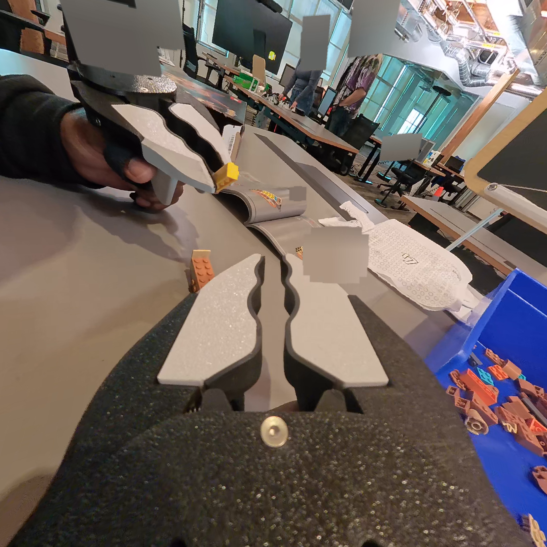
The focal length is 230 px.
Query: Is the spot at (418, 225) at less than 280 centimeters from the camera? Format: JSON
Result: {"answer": true}
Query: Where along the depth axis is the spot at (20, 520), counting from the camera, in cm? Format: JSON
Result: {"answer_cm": 9.7}
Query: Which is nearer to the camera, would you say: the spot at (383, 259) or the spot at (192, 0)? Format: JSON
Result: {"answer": "spot at (383, 259)"}
